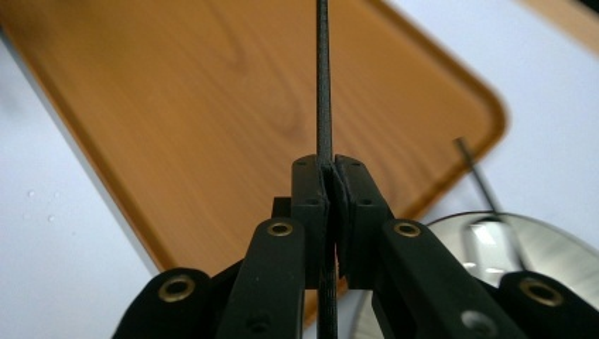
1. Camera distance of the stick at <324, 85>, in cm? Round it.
11 centimetres
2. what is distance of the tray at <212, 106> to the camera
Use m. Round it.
0.22 metres
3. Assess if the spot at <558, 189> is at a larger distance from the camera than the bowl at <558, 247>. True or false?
true
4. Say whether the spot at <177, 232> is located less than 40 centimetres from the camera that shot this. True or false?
true
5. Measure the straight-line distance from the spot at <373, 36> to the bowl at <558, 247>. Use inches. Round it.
8 inches
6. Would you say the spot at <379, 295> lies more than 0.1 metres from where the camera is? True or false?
false
